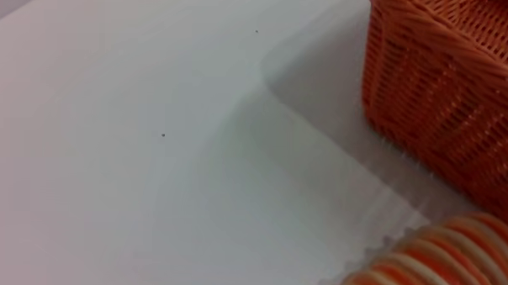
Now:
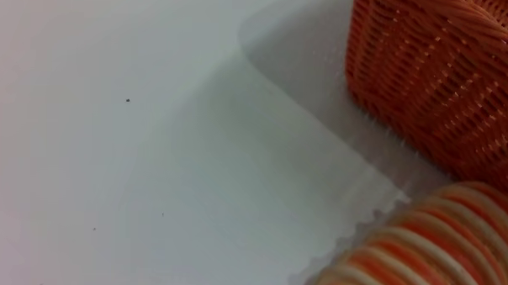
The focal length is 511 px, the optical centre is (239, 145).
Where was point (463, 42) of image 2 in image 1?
[469, 78]
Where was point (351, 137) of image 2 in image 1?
[369, 160]
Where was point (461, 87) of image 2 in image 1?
[469, 116]
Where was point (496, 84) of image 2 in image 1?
[501, 115]
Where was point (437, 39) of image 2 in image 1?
[445, 74]
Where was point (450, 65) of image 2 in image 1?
[458, 97]
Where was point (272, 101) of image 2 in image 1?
[294, 129]
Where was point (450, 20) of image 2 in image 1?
[456, 59]
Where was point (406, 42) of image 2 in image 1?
[417, 76]
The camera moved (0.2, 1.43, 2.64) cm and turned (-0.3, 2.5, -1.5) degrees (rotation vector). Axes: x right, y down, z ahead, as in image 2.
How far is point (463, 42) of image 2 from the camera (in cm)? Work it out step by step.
Same point in image 1: (469, 78)
Lens distortion: small
Without the rotation = (469, 78) rotated by (0.3, -2.5, 1.5) degrees = (444, 82)
Disparity in y = 82 - 42 = 40 px
Pixels from centre = 82 - 145 = -63 px
Depth = (focal length · move down - pixels from centre · move ahead) / disparity = (511 · 1.43 - (-63) · 2.64) / 40 = (730.73 - (-166.32)) / 40 = 897.05 / 40 = 22.4 cm
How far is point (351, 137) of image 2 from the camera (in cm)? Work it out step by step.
Same point in image 1: (369, 160)
Lens distortion: small
Without the rotation = (369, 160) rotated by (0.3, -2.5, 1.5) degrees = (345, 160)
Disparity in y = 160 - 137 = 23 px
Pixels from centre = 160 - 145 = 15 px
Depth = (focal length · move down - pixels from centre · move ahead) / disparity = (511 · 1.43 - 15 · 2.64) / 23 = (730.73 - 39.6) / 23 = 691.13 / 23 = 30.0 cm
